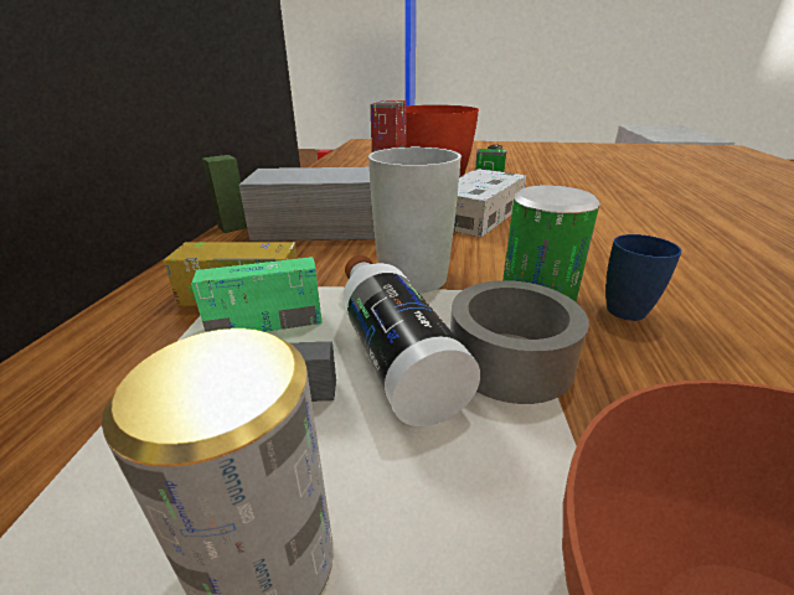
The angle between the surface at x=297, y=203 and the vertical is 0 deg.
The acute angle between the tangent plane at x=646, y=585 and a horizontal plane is 36 deg.
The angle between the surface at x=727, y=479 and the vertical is 39 deg.
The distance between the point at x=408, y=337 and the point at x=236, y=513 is 0.154m.
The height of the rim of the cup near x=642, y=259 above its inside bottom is 0.066m.
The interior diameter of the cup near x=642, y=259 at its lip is 0.051m.
